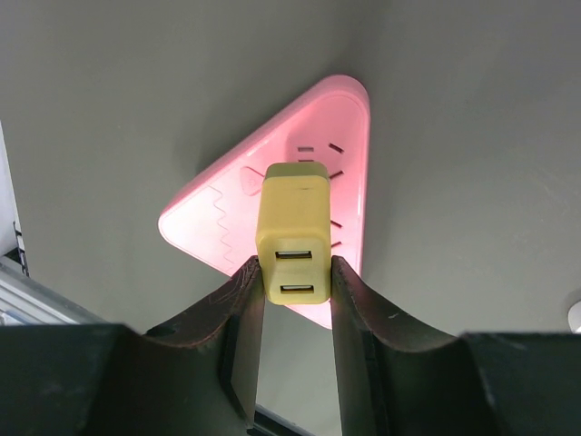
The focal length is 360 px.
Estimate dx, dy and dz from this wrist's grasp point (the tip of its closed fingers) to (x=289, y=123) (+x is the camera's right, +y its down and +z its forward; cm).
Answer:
(-0.4, -6.3, 1.5)

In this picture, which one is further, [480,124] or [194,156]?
[194,156]

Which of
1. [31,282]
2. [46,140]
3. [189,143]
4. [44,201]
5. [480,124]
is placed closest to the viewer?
[480,124]

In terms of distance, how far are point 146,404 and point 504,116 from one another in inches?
7.34

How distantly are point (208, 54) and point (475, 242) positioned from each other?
0.185 meters

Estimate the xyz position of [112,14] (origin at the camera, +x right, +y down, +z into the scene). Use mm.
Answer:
(-105, -117, 201)

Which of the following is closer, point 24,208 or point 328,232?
point 328,232

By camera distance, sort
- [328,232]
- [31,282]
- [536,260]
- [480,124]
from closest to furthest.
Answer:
[328,232]
[480,124]
[536,260]
[31,282]

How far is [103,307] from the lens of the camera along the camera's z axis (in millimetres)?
382

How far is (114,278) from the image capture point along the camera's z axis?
34.5 cm

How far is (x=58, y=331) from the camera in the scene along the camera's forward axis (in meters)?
0.034

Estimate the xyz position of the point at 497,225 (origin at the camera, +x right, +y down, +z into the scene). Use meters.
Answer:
(0.111, 0.004, 0.194)

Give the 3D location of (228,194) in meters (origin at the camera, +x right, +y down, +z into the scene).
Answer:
(-0.035, -0.012, 0.186)

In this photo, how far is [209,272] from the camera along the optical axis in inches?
11.56

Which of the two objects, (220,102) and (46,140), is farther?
(46,140)

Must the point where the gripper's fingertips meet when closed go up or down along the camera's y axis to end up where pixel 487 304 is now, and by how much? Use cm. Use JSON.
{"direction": "down", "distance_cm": 3.5}

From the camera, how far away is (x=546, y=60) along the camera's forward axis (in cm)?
14.9

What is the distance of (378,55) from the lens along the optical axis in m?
0.169

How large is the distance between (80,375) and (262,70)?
0.184 metres

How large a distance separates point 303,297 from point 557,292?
184 mm

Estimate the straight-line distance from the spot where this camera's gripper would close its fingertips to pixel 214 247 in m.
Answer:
0.074

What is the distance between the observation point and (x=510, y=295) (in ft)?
0.702

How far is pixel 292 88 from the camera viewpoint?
0.625 feet

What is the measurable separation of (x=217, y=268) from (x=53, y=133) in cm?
17.5

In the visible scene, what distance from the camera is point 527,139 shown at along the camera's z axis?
0.548ft

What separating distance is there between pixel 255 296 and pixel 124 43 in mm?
183

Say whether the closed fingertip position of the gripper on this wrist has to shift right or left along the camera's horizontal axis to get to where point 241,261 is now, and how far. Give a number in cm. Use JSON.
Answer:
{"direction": "left", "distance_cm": 3.2}
